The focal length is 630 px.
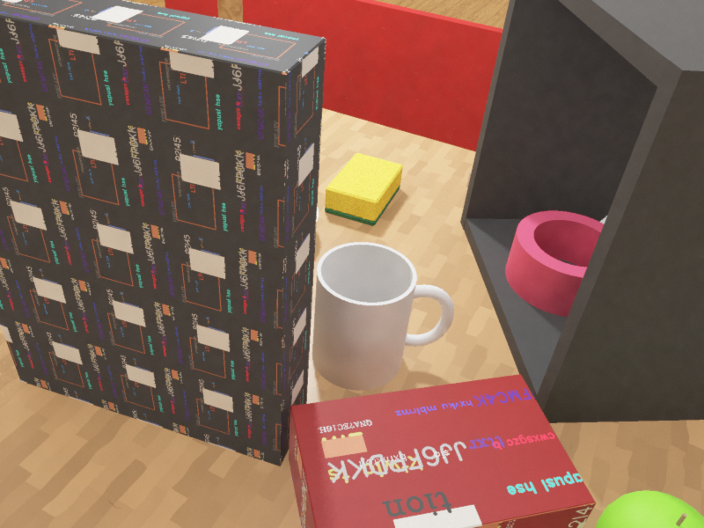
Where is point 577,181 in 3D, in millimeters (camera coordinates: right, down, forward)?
(247, -90, 694)

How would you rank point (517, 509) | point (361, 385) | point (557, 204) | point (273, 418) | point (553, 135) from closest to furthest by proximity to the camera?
point (517, 509), point (273, 418), point (361, 385), point (553, 135), point (557, 204)

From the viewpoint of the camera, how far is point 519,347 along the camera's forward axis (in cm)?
55.6

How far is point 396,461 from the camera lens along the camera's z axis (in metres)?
0.399

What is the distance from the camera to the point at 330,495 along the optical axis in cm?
37.7

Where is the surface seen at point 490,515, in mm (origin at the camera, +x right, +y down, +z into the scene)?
(82, 148, 375)

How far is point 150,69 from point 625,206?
0.280 m

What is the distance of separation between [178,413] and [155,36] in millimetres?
270

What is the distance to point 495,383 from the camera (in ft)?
1.501

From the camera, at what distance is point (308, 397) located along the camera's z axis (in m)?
0.514

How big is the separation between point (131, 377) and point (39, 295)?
8.4 centimetres

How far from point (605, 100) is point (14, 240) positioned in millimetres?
544

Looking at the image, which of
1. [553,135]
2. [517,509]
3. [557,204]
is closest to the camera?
[517,509]

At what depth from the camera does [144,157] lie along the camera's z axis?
33.2 cm

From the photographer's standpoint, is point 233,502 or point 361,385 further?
point 361,385

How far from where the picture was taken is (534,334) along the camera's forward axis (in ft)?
1.871

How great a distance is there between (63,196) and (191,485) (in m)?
0.215

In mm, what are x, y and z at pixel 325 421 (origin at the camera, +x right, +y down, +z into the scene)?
(-18, 104, 419)

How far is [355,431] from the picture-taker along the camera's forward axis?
1.361 ft

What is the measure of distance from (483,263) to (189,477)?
0.355 meters

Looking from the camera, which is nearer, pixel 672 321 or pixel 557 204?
pixel 672 321

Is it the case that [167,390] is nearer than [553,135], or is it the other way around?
[167,390]

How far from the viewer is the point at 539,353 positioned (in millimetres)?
552
